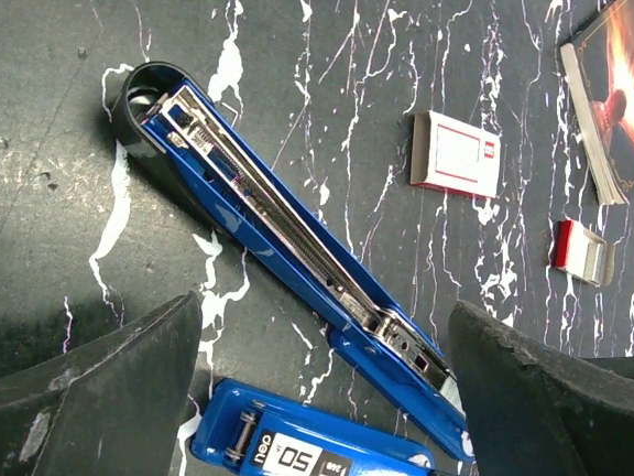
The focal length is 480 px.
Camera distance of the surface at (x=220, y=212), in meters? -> That's 0.174m.
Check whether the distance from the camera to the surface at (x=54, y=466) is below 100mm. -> Yes.
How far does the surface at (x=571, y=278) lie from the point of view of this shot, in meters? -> Close to 0.385m.
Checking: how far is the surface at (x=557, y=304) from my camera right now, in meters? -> Depth: 0.372m.
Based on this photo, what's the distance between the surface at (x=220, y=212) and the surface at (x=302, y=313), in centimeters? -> About 6.8cm, straight-line.
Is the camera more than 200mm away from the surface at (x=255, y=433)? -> No.
